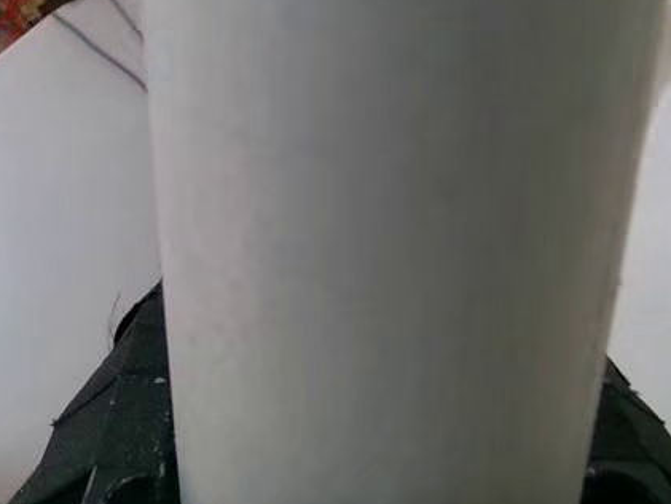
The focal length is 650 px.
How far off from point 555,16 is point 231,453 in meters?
0.042

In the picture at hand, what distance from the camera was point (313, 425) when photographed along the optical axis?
5.3 centimetres

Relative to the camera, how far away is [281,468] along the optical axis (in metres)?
0.055

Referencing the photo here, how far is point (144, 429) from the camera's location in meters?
0.065

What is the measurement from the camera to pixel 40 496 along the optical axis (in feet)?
0.196

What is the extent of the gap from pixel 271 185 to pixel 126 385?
3.3cm

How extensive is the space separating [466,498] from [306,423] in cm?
1.5

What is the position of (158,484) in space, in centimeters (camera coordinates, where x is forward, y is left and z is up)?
(6.2, 1.7, -2.2)

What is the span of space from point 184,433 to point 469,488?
0.082 ft

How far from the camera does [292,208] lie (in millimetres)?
49

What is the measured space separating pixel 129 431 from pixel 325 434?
2.3cm

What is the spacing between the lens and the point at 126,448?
63 millimetres

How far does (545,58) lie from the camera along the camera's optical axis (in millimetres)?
47

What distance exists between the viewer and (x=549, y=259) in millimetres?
54

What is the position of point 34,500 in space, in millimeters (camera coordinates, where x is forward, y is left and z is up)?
(60, 28, -23)

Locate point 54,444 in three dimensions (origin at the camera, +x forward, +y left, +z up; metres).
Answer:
(0.066, 0.029, -0.020)

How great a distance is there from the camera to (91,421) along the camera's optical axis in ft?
0.217

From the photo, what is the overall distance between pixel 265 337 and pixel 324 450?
0.41 inches
